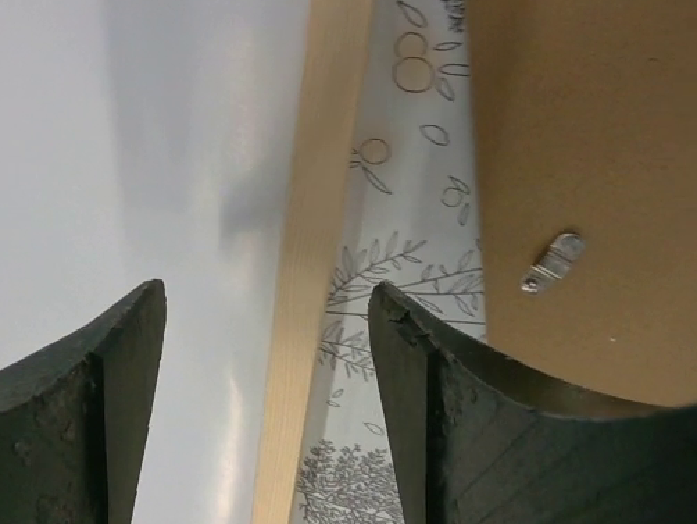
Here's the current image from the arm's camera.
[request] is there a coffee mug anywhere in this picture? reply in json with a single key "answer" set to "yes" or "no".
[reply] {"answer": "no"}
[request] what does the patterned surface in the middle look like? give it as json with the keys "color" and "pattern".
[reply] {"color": "white", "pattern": "line drawings of leafy branches and round fruit"}
[request] How far off is the rail located at x=317, y=174 from the hand's fingertips in cm? Answer in JSON.
[reply] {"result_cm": 4}
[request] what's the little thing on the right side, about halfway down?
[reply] a small metal clip
